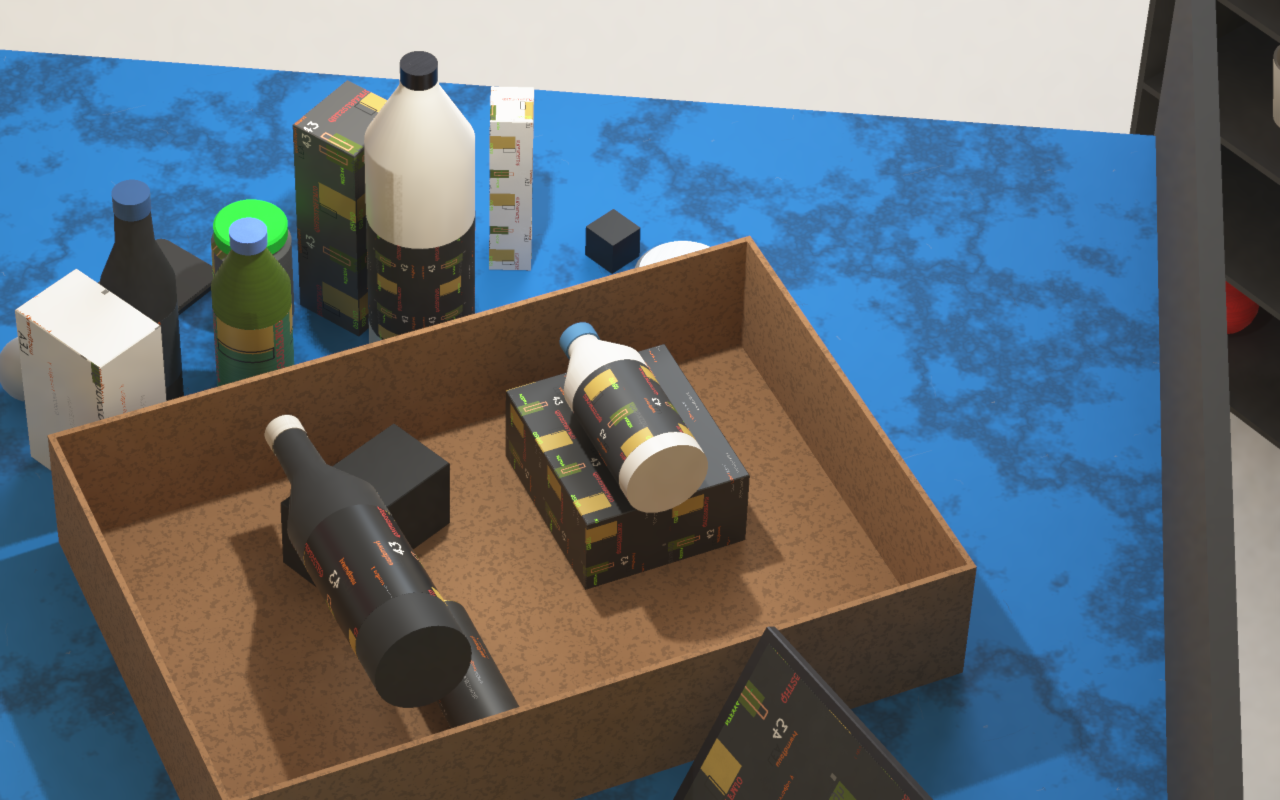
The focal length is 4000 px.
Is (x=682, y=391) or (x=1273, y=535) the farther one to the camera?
(x=1273, y=535)

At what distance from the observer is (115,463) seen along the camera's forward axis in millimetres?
3128

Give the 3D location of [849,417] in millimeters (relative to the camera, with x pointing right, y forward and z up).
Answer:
(166, 3159, -14)

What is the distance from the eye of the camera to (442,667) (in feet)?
9.588

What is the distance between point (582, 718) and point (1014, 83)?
212.9 cm

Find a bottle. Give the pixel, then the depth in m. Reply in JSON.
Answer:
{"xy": [369, 576], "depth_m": 2.939}

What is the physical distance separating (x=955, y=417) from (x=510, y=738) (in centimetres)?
57.2

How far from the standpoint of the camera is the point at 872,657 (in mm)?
3034

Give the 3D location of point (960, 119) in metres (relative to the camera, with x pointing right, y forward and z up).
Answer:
(0.389, 4.855, 0.341)

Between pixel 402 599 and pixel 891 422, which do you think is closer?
pixel 402 599

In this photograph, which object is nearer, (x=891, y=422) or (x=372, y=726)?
(x=372, y=726)

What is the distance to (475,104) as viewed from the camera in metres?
3.559

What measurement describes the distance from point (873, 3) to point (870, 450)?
1951mm

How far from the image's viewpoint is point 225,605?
3.120 metres

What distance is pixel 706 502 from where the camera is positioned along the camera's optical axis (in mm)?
3133

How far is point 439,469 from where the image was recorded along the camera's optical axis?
10.287 feet

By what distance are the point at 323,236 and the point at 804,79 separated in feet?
5.561

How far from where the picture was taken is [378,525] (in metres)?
2.985
